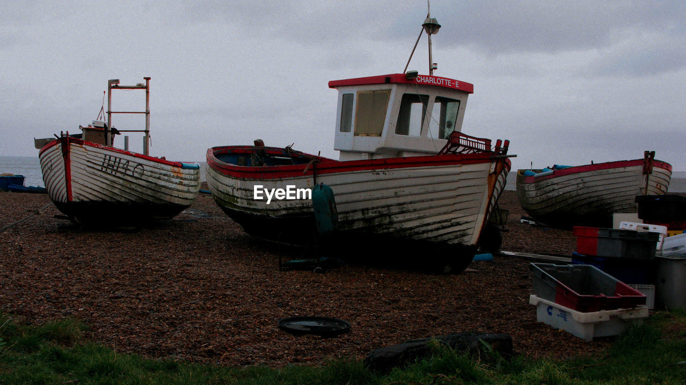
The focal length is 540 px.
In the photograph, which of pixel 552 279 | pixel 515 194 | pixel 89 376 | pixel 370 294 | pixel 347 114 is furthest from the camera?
pixel 515 194

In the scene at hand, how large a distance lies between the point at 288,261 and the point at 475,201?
3016 millimetres

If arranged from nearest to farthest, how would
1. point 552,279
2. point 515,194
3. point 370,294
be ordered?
point 552,279, point 370,294, point 515,194

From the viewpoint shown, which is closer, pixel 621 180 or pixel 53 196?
pixel 53 196

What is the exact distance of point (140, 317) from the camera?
486 cm

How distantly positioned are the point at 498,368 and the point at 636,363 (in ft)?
3.67

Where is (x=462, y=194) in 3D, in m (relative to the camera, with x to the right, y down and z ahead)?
(1.57, 0.02, 7.05)

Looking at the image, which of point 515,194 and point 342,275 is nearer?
point 342,275

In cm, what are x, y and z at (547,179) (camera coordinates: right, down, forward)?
(548, -34, 1434)

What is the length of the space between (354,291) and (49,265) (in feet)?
12.6

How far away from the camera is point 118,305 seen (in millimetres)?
5156

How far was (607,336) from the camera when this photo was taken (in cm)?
473

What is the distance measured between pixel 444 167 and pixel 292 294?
2.54m

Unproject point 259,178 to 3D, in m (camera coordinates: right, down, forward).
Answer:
(-1.40, -0.24, 8.93)

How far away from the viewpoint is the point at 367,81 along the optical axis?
883cm

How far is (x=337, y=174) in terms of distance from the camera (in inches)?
301

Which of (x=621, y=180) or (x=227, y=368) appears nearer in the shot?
(x=227, y=368)

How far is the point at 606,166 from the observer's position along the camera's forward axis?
12805 mm

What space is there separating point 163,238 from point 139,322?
5624 mm

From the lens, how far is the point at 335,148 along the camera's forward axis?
9.47 m

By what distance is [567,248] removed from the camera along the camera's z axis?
10.9 meters

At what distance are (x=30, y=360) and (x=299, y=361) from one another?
1827 millimetres

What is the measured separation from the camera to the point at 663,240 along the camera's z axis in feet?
21.7
